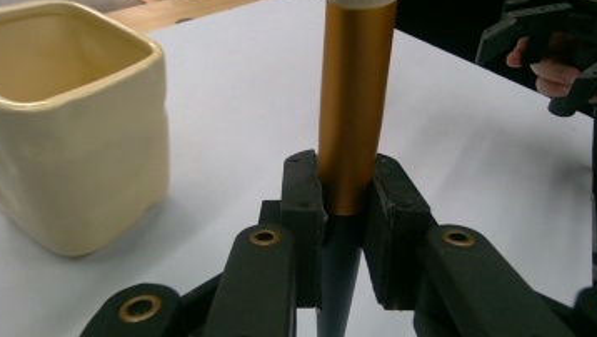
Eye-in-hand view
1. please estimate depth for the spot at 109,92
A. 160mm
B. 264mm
A
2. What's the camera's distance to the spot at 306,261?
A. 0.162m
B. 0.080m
B
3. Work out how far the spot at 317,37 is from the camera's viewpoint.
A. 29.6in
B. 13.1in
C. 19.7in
C
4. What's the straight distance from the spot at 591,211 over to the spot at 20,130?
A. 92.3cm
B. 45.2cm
B
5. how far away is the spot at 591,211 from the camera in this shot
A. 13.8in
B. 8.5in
A
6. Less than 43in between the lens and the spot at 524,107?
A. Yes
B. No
A
